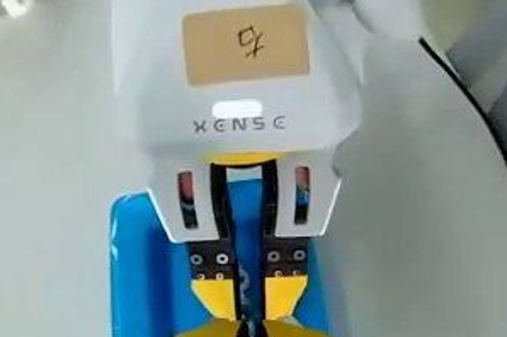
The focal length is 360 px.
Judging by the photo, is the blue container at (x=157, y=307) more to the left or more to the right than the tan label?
left
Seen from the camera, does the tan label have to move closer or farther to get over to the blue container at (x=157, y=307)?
farther
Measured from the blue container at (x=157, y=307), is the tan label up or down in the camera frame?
up
